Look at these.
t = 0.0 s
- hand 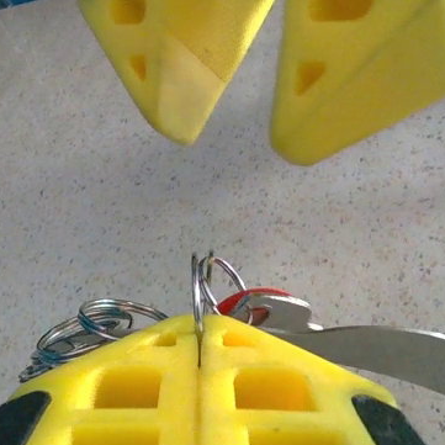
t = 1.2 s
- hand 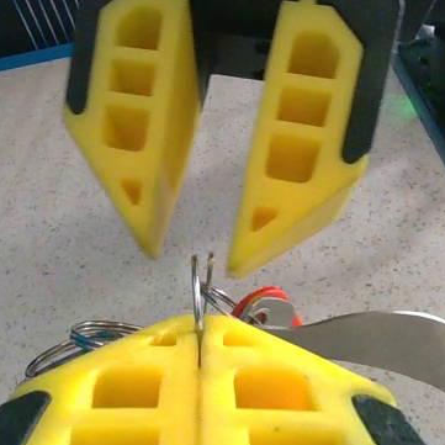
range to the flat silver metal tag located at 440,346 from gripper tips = 7.0 cm
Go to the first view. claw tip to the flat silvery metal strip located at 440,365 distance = 7.3 cm
